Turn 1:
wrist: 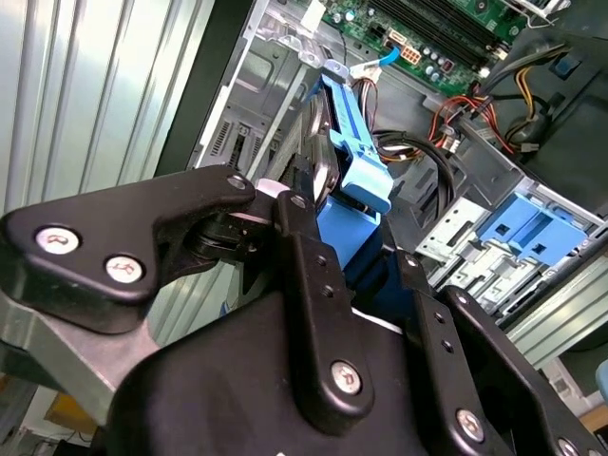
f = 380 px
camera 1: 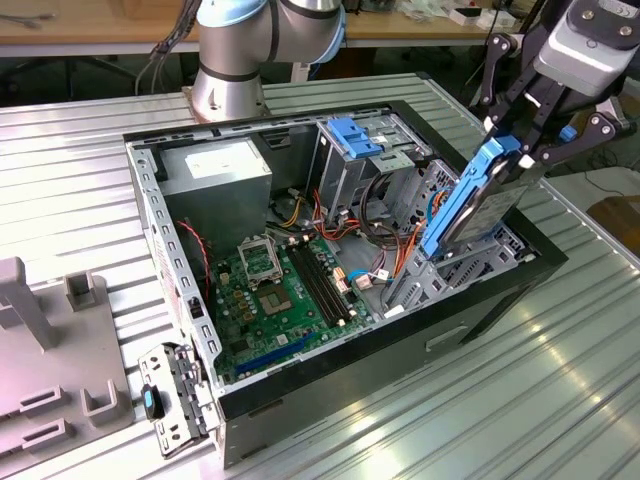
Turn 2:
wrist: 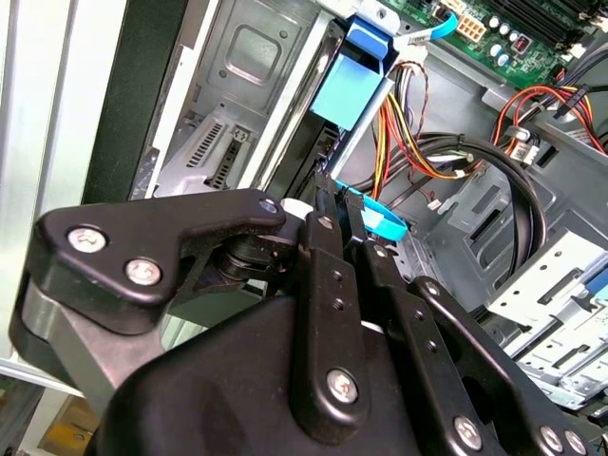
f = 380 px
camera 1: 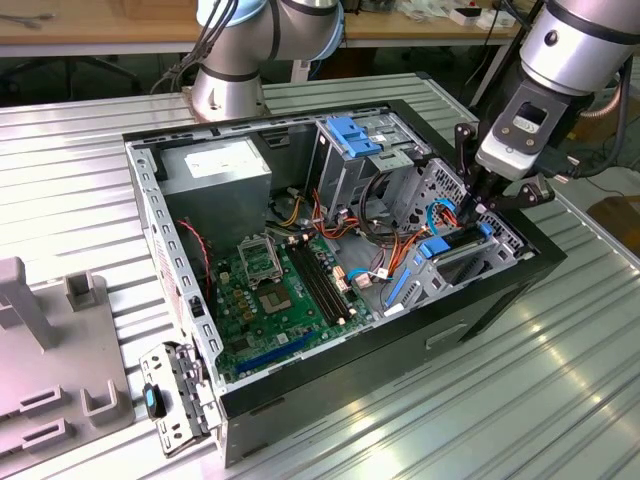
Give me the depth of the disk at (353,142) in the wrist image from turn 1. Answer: Relative to the camera, the disk at (353,142) in the wrist image from turn 1 sits at a depth of 157 millimetres.
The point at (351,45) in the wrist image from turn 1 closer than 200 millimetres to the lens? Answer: no
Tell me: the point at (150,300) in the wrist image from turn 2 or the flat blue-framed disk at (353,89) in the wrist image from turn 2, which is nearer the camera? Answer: From the camera's viewpoint, the closer of the point at (150,300) in the wrist image from turn 2 and the flat blue-framed disk at (353,89) in the wrist image from turn 2 is the point at (150,300) in the wrist image from turn 2.
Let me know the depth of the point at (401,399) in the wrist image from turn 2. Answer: Measured from the camera, the point at (401,399) in the wrist image from turn 2 is 76 millimetres away.
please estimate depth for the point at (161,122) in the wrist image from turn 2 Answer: The distance from the camera to the point at (161,122) in the wrist image from turn 2 is 155 millimetres.
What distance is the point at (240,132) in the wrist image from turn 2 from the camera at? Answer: The depth of the point at (240,132) in the wrist image from turn 2 is 307 millimetres.
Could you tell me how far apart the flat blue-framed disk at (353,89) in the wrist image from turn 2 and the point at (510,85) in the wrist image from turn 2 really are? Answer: Straight-line distance, the flat blue-framed disk at (353,89) in the wrist image from turn 2 to the point at (510,85) in the wrist image from turn 2: 206 millimetres.
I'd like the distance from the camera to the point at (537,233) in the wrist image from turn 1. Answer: Measured from the camera, the point at (537,233) in the wrist image from turn 1 is 308 millimetres away.
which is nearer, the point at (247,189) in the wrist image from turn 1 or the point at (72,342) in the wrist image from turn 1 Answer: Checking the point at (247,189) in the wrist image from turn 1 against the point at (72,342) in the wrist image from turn 1, the one with less depth is the point at (72,342) in the wrist image from turn 1.
